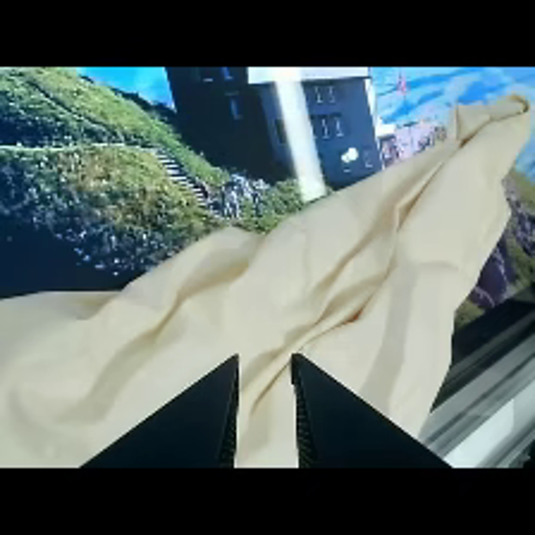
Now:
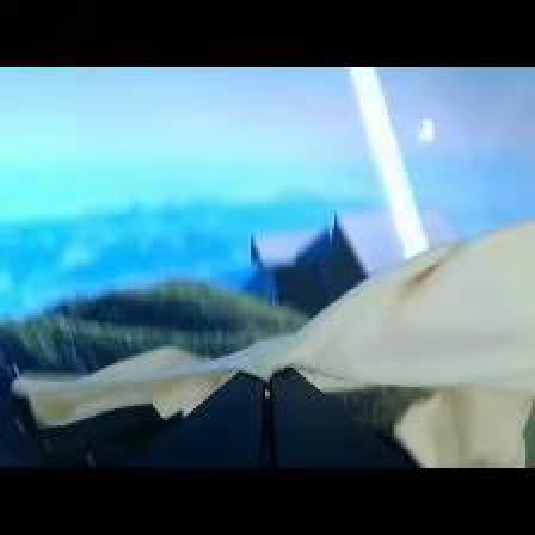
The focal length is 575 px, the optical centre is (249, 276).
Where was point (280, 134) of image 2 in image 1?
out of view
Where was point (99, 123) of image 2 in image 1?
out of view
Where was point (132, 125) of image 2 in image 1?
out of view
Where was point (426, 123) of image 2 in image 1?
out of view
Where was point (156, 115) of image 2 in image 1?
out of view
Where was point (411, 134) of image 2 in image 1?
out of view
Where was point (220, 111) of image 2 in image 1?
out of view
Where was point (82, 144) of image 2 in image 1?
out of view
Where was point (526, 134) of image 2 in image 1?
out of view
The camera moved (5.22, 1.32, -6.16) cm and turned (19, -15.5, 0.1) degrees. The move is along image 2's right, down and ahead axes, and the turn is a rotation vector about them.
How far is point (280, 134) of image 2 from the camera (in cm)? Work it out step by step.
Same point in image 1: out of view, so can't triangulate
Estimated depth: about 55.5 cm
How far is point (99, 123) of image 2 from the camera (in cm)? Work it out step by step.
Same point in image 1: out of view, so can't triangulate
Estimated depth: about 49.1 cm
